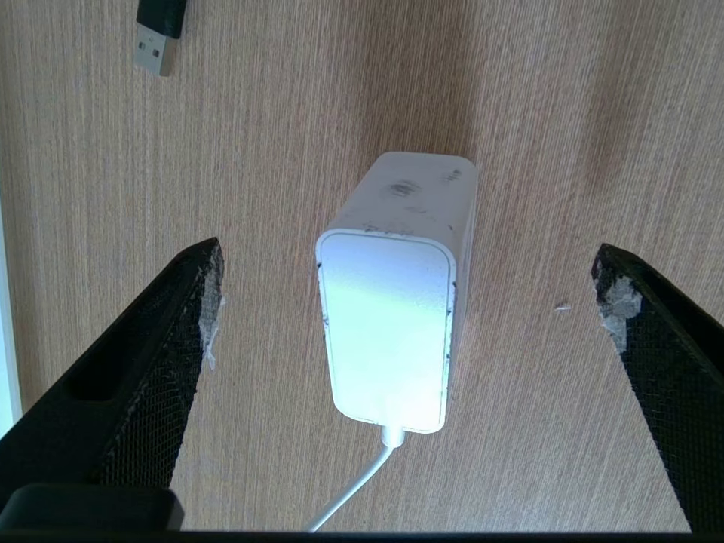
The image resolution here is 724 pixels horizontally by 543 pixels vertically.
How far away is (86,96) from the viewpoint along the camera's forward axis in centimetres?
18.5

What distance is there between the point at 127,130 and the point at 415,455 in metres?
0.161

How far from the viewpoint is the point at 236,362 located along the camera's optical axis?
195mm

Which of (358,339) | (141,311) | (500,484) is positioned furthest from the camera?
(500,484)

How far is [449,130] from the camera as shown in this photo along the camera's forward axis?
15.3cm

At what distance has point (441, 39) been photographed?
0.486ft

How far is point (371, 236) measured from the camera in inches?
3.83

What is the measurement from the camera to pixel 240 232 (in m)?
0.180

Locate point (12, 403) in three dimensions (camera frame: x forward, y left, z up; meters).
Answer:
(0.220, 0.157, -0.060)

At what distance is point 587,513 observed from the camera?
162mm

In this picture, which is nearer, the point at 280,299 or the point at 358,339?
the point at 358,339

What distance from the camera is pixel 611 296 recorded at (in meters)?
0.108

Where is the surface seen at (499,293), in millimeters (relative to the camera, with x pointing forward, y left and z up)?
(160, -45, -7)

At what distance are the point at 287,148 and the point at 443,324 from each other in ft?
0.309

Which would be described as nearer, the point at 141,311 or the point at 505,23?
the point at 141,311

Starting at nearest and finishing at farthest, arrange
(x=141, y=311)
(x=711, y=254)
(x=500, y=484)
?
(x=141, y=311) < (x=711, y=254) < (x=500, y=484)

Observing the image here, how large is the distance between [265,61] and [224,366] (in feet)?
0.380

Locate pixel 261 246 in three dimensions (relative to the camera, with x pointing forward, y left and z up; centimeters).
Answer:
(17.9, 3.7, 0.9)

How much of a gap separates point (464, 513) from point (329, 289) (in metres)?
0.117

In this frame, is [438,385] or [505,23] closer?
[438,385]

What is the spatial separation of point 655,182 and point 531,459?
97mm

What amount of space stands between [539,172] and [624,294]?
0.194ft

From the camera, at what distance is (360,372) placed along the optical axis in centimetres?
11.5
